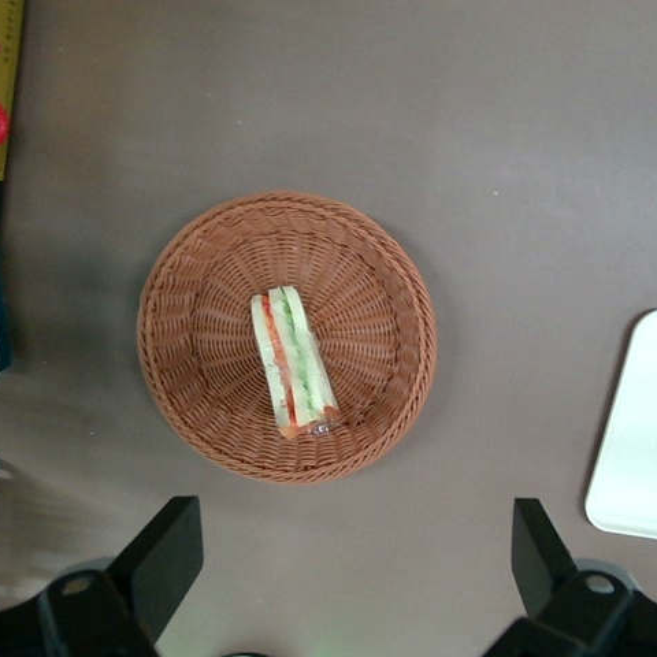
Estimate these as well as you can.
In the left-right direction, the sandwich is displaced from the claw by 9 cm left.
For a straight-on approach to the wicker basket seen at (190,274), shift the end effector 20 cm left and 5 cm up.
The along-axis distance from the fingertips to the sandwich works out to 33 cm.
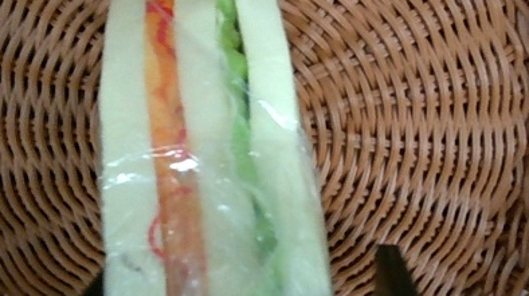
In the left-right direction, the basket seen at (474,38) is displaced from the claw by 7 cm right.
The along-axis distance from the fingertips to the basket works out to 3 cm.
